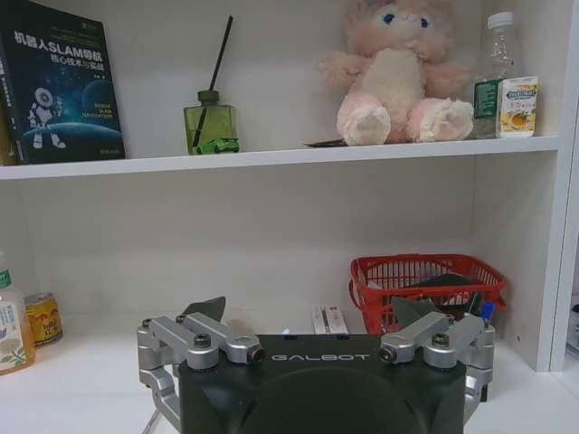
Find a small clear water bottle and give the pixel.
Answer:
(497, 41)

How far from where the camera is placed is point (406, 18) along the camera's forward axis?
0.538 m

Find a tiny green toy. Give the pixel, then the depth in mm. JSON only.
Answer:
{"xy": [219, 144], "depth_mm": 489}

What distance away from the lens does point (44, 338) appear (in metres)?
0.640

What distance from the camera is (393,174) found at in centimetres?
68.0

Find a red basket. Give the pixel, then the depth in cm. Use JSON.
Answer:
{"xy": [425, 276], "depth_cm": 70.5}

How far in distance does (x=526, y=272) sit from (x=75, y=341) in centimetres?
77.6

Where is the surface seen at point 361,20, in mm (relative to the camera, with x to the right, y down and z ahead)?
(113, -327, 573)

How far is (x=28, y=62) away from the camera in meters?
0.530

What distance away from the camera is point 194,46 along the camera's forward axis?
2.124 feet

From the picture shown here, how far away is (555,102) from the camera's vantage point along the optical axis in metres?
0.445

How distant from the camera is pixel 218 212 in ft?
2.338

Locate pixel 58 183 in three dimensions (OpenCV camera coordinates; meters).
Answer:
(-0.472, -0.078, 0.717)

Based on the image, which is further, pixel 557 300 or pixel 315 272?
pixel 315 272

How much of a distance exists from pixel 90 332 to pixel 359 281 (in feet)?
1.724

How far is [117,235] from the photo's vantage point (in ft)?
2.410

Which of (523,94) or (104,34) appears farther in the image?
(104,34)

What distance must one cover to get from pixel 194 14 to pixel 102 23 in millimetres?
169

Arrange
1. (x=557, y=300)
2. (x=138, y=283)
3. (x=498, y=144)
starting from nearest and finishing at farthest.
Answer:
(x=498, y=144), (x=557, y=300), (x=138, y=283)

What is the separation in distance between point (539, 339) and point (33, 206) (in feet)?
3.061
